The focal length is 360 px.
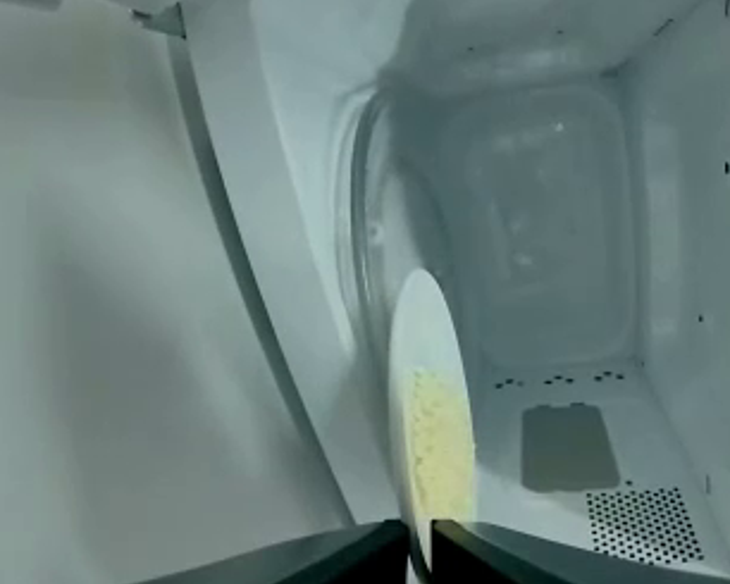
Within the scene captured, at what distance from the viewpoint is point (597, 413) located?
255mm

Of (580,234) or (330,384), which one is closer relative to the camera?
(330,384)

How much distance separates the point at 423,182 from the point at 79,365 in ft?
0.753

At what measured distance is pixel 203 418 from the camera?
0.121 meters

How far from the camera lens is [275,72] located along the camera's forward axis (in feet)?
0.375

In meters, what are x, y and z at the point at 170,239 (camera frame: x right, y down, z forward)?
(-0.067, -0.019, 0.121)

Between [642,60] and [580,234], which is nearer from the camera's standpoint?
[642,60]

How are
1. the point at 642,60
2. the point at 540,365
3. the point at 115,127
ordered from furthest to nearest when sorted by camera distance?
the point at 540,365 > the point at 642,60 > the point at 115,127

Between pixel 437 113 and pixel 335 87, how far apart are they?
187 millimetres

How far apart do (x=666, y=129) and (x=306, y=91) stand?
0.260 m

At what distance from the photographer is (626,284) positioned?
291 mm

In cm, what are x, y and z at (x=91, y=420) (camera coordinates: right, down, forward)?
(-7.7, 3.3, 8.6)

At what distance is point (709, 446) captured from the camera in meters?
0.158

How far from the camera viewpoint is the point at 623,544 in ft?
0.470

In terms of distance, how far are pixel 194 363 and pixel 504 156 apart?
30.0 centimetres

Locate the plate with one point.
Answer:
(428, 411)

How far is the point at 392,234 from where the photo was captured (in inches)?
7.43

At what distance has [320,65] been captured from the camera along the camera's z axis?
0.135 metres
